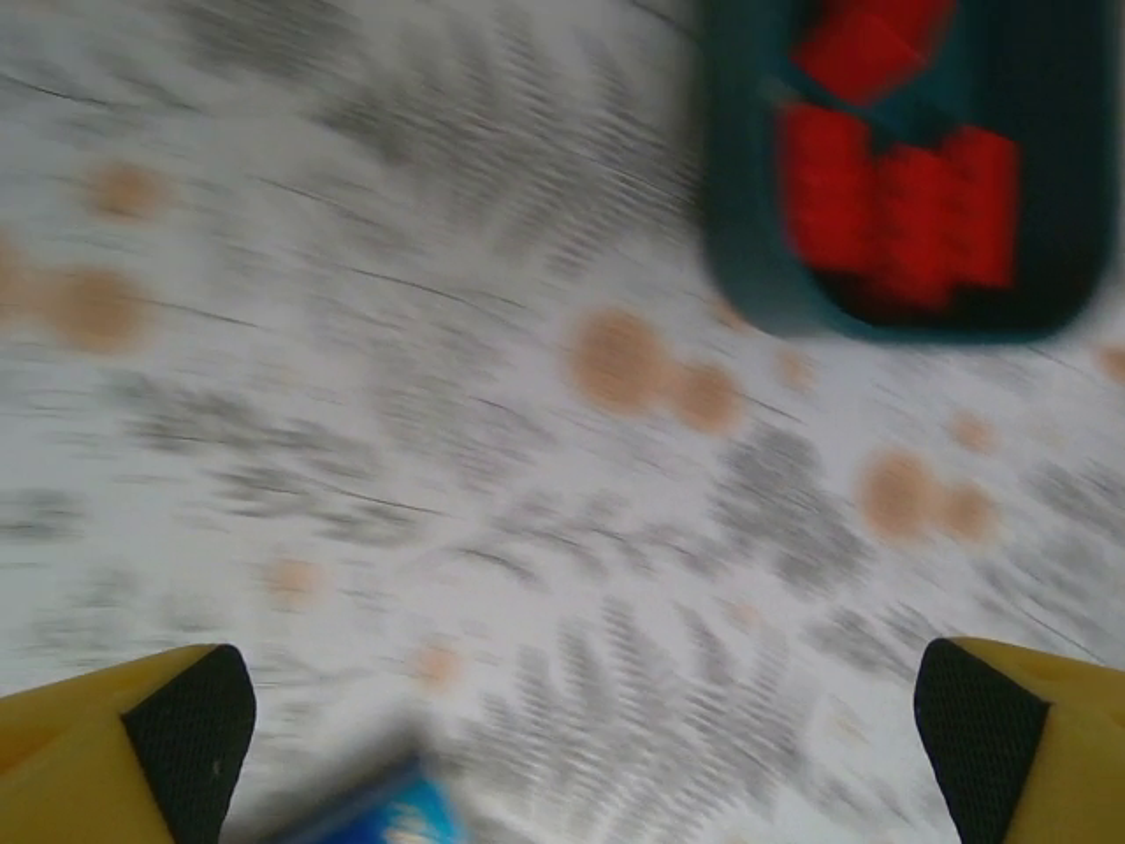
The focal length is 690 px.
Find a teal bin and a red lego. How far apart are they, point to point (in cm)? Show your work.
Teal bin: pixel (1022, 69), depth ~ 29.8 cm
Red lego: pixel (981, 159), depth ~ 28.4 cm
Offset in the image plane ~ 5.2 cm
Depth offset = 29.8 - 28.4 = 1.4 cm
Total distance = sqrt(offset in the image plane**2 + depth offset**2) = sqrt(5.2**2 + 1.4**2) = 5.4 cm
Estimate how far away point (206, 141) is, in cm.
22.4
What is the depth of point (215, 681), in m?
0.09
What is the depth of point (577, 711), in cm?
25.8
